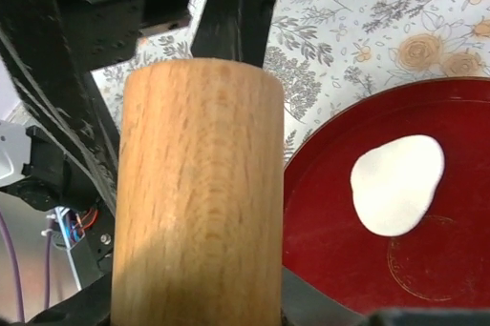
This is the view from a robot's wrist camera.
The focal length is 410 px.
How wide does the dough measure? Use inches. Answer in JSON.
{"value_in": 3.0}
Looking at this photo, what's the depth of the dough? Use inches. Answer in JSON.
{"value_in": 14.5}
